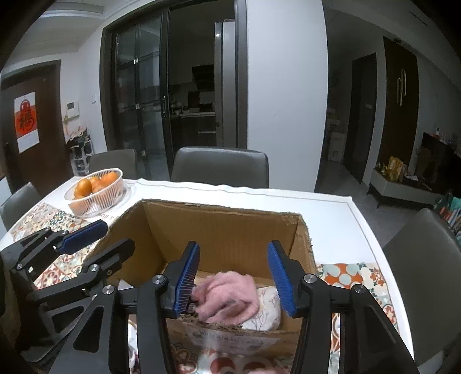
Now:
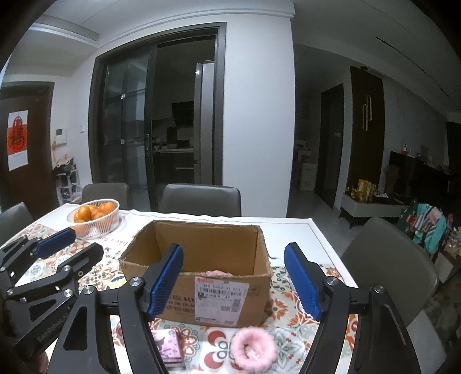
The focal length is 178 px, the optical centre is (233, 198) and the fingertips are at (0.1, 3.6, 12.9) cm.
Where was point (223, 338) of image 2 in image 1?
[230, 369]
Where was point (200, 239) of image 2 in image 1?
[208, 227]
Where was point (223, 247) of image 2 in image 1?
[243, 240]
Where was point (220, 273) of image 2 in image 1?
[237, 276]
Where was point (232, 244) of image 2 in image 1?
[257, 237]
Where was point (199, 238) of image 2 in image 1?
[205, 227]
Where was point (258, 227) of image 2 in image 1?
[299, 217]
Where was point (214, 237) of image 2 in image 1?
[228, 227]
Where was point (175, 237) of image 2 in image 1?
[171, 222]
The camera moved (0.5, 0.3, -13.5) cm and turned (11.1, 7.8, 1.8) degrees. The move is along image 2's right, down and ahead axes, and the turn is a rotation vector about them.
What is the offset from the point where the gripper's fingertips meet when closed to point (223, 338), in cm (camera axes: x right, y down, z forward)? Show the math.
In image 1: (230, 369)
Lens distortion: too large to triangulate
Estimated depth ~ 24.2 cm
Right of the camera ~ -1.8 cm
Down from the camera ~ 24.9 cm
Offset = (right, down, depth) - fingertips = (-1.8, 24.9, 24.2) - (0.1, 3.6, 12.9) = (-1.9, 21.3, 11.3) cm
Is that point where the fingertips would close? no
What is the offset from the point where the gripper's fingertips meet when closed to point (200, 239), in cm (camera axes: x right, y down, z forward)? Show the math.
In image 1: (208, 227)
Lens distortion: small
Corrected for the turn = (208, 227) rotated by (-11.1, -7.8, -1.8) degrees = (182, 267)
Disparity in y = 267 - 239 = 28 px
Pixels from centre = 267 - 198 = 69 px
Depth = (focal length * move down - pixels from centre * move ahead) / disparity = (178 * 0.3 - 69 * (-13.5)) / 28 = (53.4 - (-931.5)) / 28 = 984.9 / 28 = 35.2 cm
Right of the camera ~ -6.7 cm
Down from the camera ~ 8.5 cm
Offset = (right, down, depth) - fingertips = (-6.7, 8.5, 35.2) - (0.1, 3.6, 12.9) = (-6.8, 4.9, 22.3) cm
Is that point where the fingertips would close? no
